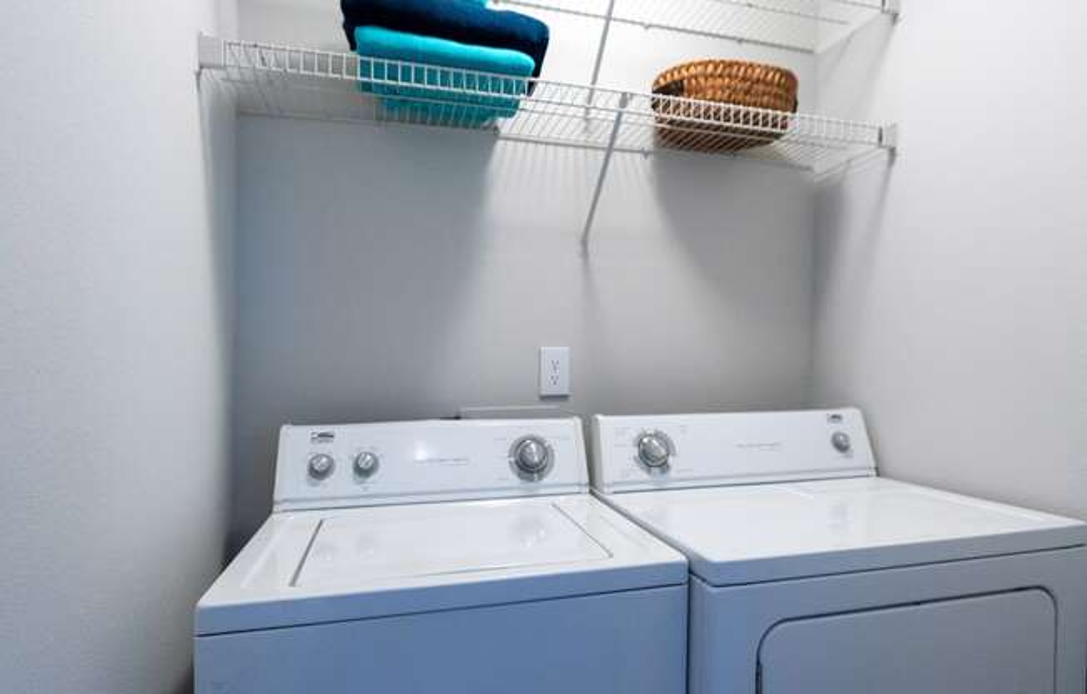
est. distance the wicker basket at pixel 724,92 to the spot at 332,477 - 1.14 metres
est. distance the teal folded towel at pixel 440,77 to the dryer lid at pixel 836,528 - 1.10 metres
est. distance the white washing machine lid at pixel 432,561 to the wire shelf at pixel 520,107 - 0.99 metres
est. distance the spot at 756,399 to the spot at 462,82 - 1.07 metres
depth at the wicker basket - 1.52 metres
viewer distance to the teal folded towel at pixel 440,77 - 1.38 metres
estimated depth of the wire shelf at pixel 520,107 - 1.54 metres
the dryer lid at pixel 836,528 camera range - 1.16 metres
